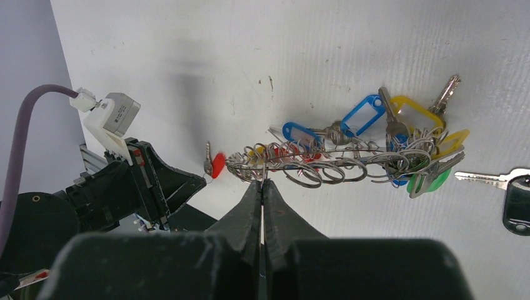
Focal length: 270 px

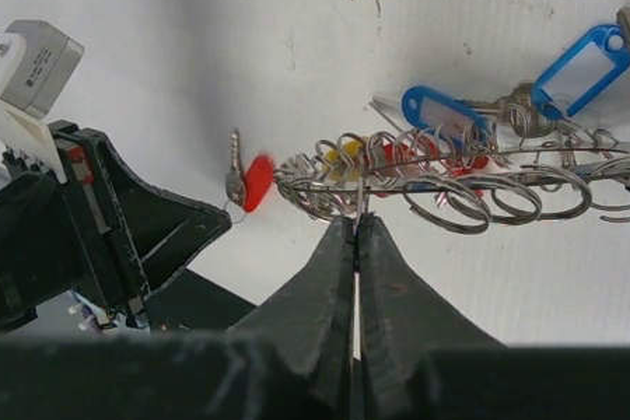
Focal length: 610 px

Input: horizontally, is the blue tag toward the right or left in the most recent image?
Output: Right
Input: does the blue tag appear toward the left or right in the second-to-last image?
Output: Right
